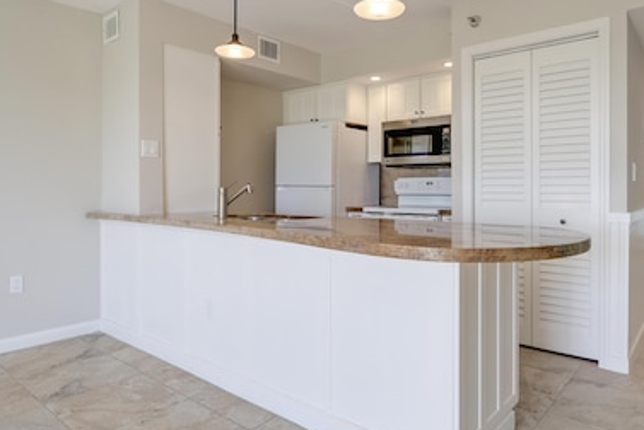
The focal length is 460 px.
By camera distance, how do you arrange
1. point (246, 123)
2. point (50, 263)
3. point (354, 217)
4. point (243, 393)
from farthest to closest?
point (246, 123) → point (50, 263) → point (354, 217) → point (243, 393)

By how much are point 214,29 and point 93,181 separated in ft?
5.10

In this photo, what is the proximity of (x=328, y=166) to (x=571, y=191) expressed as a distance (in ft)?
7.22

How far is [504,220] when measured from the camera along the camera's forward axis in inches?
125

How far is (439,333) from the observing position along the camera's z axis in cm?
164

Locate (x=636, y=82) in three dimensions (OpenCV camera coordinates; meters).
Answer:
(2.15, -0.91, 2.93)

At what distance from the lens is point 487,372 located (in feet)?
5.95

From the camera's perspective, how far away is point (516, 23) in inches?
117

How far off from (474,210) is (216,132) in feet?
7.18

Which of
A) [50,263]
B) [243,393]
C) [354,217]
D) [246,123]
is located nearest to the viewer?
[243,393]

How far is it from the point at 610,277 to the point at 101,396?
3.00 metres

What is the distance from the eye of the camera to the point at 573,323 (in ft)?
9.59

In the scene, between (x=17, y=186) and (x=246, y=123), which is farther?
(x=246, y=123)

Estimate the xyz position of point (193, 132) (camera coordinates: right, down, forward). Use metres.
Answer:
(-1.01, -0.68, 3.78)

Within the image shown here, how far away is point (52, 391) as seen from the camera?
8.99ft

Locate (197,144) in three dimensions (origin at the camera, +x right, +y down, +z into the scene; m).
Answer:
(-0.99, -0.58, 3.81)

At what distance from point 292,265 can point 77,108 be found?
2.52 m

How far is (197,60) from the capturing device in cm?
375

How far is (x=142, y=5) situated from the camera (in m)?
3.40

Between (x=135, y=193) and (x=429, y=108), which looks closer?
(x=135, y=193)

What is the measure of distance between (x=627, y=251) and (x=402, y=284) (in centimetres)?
179

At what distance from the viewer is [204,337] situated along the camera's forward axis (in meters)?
2.79
